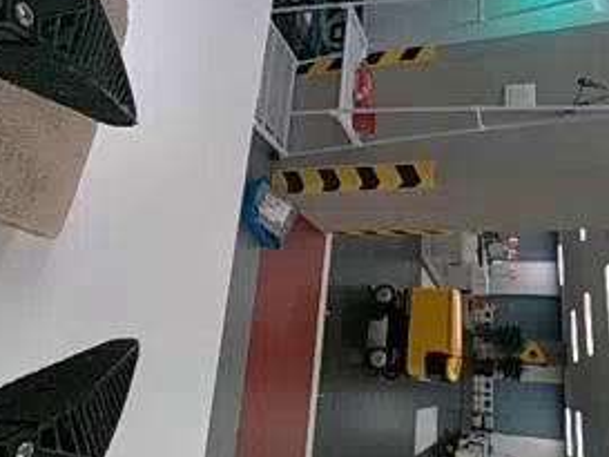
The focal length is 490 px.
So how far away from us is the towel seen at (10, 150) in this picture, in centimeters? 25.9cm
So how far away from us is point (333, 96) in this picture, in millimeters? 2487mm
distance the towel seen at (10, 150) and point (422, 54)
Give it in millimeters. 2399mm
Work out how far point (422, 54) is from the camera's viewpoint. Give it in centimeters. 238.5cm
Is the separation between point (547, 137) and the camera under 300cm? Yes
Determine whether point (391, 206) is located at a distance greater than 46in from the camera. Yes
